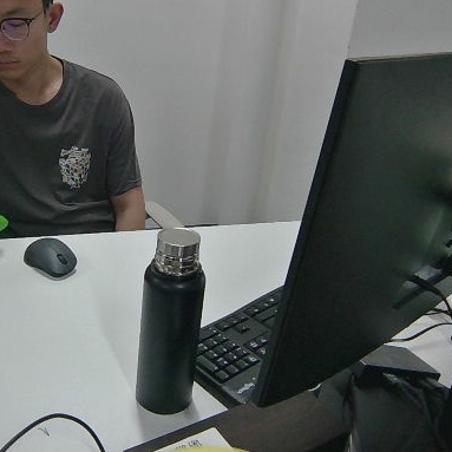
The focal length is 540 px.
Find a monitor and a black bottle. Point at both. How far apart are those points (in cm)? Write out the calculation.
Monitor: at (426, 152), depth: about 46.9 cm
Black bottle: at (174, 276), depth: about 59.7 cm
Offset across the image: about 24.7 cm
Depth offset = 59.7 - 46.9 = 12.8 cm
Total distance = sqrt(offset across the image^2 + depth offset^2) = sqrt(24.7^2 + 12.8^2) = 27.8 cm
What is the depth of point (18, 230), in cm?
128.3
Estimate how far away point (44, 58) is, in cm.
117.0
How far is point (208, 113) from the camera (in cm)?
243.1
